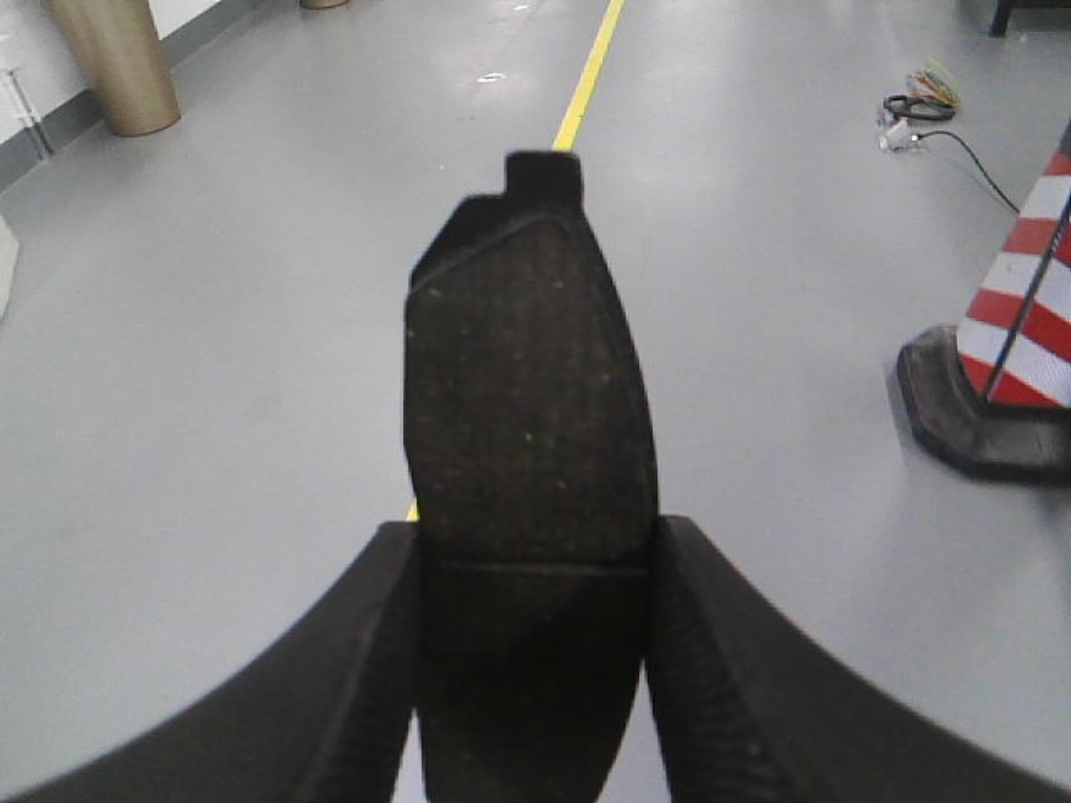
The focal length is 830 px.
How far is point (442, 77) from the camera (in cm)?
304.7
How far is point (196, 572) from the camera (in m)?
1.399
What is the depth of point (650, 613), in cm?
12.6
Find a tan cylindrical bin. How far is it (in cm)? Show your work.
Location: (112, 66)
Opposite edges: (83, 72), (161, 47)
Size in the image = √((161 - 83)² + (72 - 47)²) = 82 px
Physical size ≈ 25.8 cm
Distance = focal length × physical size / size in the image = 830 × 25.8 / 82 = 261.1 cm
